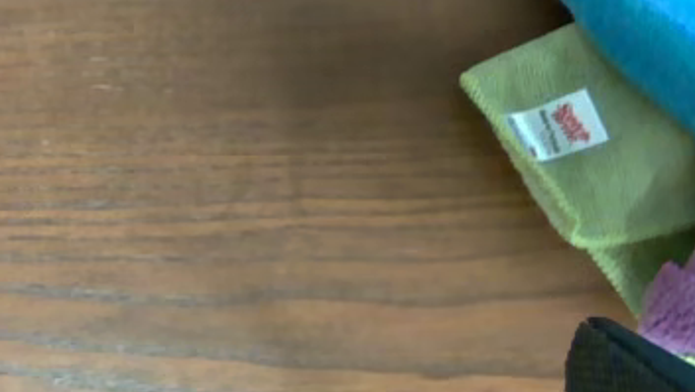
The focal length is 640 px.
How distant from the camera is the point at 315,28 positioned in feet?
0.877

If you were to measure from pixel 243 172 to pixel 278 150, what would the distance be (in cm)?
1.7

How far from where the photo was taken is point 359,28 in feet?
0.886

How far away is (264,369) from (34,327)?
0.088 m

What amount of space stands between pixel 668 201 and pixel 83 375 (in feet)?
0.750

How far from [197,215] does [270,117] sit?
0.050 meters

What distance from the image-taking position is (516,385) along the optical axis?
25.7cm

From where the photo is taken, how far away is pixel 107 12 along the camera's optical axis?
0.255 meters

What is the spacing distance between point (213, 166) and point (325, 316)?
0.072 m

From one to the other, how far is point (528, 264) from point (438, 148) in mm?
56

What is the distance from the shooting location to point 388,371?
0.250m

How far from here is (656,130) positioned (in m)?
0.260

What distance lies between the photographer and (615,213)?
0.254m

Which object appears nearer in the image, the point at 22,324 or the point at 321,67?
the point at 22,324

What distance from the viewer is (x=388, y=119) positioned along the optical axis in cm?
26.6

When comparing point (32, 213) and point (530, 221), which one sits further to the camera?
point (530, 221)

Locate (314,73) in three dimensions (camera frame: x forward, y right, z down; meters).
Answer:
(0.264, -0.014, -0.051)

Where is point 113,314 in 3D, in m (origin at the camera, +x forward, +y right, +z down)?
(0.238, -0.089, 0.045)

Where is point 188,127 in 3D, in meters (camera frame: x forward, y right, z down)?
(0.253, -0.065, -0.028)

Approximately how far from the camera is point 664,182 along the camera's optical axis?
0.260 meters
